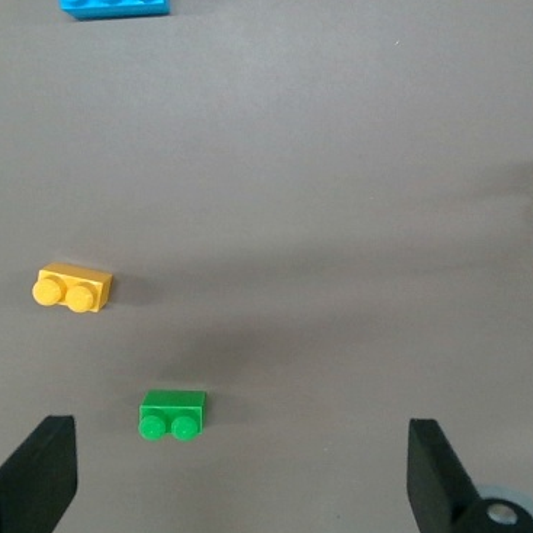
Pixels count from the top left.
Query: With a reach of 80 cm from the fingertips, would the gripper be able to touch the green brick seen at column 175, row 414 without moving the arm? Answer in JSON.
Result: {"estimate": true}
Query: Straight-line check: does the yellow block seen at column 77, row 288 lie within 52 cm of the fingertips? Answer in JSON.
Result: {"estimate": true}
